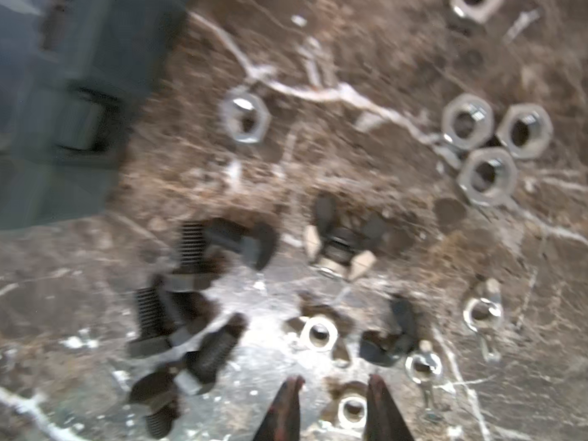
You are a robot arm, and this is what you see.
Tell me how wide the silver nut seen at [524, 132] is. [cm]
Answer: about 2.2 cm
